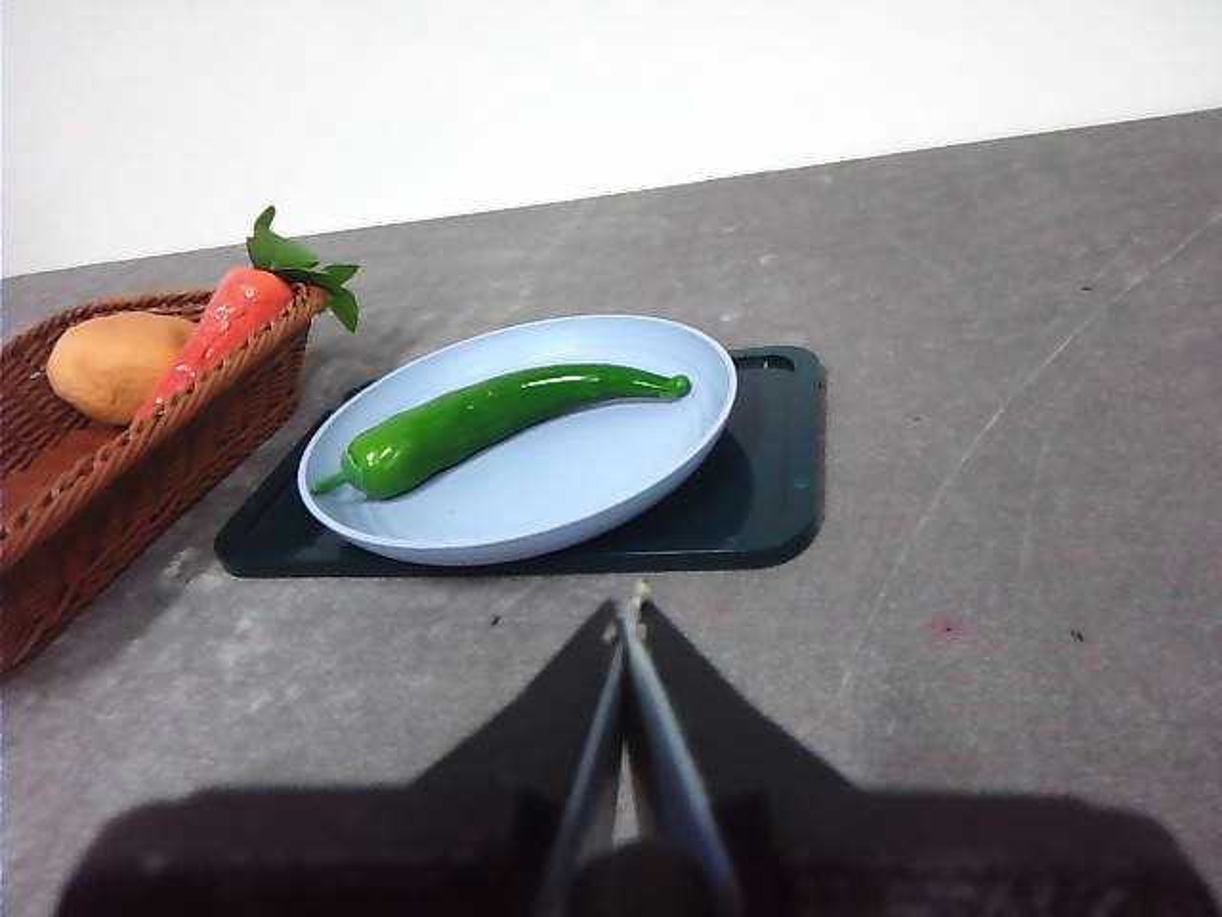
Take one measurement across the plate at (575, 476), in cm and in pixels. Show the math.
Real size ≈ 18.9 cm
Edge pixels: (312, 511), (734, 370)
Apparent size = sqrt((734 - 312)^2 + (511 - 370)^2) = 445 px
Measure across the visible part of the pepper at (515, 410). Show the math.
Real size ≈ 15.6 cm
Edge pixels: (320, 479), (639, 368)
Apparent size = sqrt((639 - 320)^2 + (479 - 368)^2) = 338 px
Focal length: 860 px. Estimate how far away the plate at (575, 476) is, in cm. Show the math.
Depth = focal length * real size / apparent size = 860 * 18.9 / 445 = 36.5 cm
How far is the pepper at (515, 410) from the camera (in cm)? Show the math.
Depth = focal length * real size / apparent size = 860 * 15.6 / 338 = 39.7 cm
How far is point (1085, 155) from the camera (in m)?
0.597
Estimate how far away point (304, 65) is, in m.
0.724
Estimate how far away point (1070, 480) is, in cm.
32.3
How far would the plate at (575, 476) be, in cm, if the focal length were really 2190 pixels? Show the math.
Depth = focal length * real size / apparent size = 2190 * 18.9 / 445 = 93.0 cm
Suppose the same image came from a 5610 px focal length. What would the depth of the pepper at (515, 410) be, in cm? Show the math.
Depth = focal length * real size / apparent size = 5610 * 15.6 / 338 = 258.9 cm
